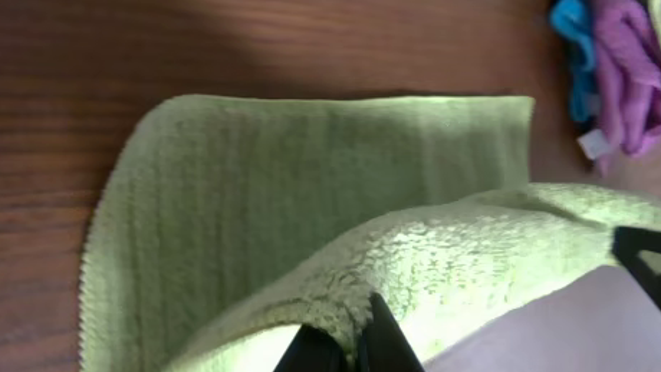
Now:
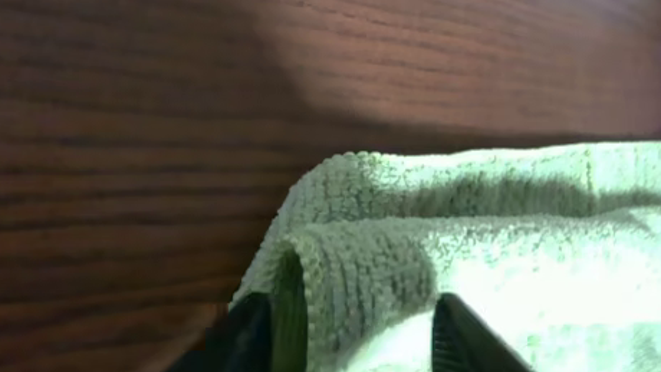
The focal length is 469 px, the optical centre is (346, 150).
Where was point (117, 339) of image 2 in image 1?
out of view
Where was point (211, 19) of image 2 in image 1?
[61, 4]
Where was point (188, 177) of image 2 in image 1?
[48, 119]
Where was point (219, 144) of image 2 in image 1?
[72, 96]
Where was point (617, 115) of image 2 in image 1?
[459, 75]
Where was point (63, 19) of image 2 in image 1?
out of view
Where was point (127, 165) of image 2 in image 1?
out of view
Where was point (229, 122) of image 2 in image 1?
[80, 80]
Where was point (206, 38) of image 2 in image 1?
[57, 18]
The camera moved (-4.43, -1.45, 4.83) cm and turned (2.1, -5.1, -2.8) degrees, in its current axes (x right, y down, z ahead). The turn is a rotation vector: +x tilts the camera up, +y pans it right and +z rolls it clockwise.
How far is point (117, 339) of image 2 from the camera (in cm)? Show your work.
In image 1: out of view, so can't triangulate
Depth ~ 9.3 cm
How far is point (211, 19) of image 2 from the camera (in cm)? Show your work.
In image 1: (61, 4)
Lens distortion: small
With the camera's turn undone = (61, 4) rotated by (-2.1, 5.1, 2.8) degrees = (124, 17)
Parallax in x = 124 - 211 = -87 px
Pixels from centre = 124 - 346 = -222 px
Depth = (focal length * move right - pixels from centre * move ahead) / parallax = (469 * (-4.43) - (-222) * 4.83) / (-87) = (-2077.67 - (-1072.26)) / (-87) = -1005.41 / (-87) = 11.6 cm
